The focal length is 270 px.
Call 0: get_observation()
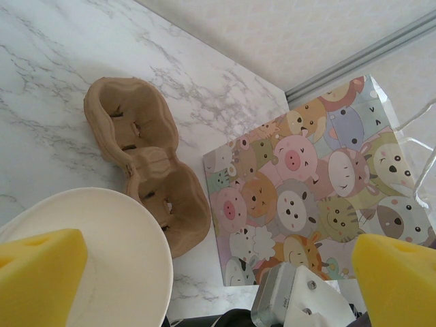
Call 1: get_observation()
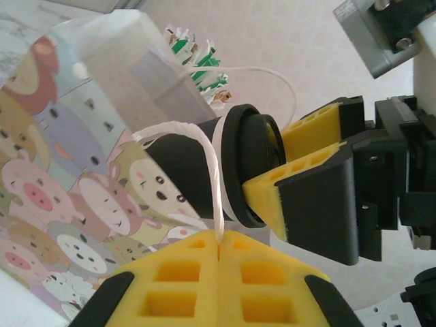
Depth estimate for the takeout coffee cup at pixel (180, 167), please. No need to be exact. It's about 18 centimeters away.
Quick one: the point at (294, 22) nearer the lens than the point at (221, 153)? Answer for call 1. No
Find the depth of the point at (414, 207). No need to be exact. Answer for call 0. 25 centimeters or so.
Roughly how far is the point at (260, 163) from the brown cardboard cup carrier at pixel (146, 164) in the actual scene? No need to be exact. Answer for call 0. The distance is about 16 centimeters.
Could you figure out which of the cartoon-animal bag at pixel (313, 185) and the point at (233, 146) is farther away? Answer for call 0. The point at (233, 146) is further.
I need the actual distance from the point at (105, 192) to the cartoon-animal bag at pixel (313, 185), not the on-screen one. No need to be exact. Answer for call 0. Just about 25 centimeters.
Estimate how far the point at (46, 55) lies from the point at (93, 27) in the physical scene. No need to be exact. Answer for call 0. My estimate is 9 centimeters.
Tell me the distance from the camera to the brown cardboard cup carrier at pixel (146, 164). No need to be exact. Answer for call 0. Depth: 30 centimeters.
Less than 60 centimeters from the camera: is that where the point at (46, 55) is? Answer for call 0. Yes
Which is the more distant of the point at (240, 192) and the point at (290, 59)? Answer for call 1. I think the point at (290, 59).
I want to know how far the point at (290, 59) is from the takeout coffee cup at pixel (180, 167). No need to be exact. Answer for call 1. That's roughly 50 centimeters.
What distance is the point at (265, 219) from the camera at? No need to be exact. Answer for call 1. Depth: 15 centimeters.
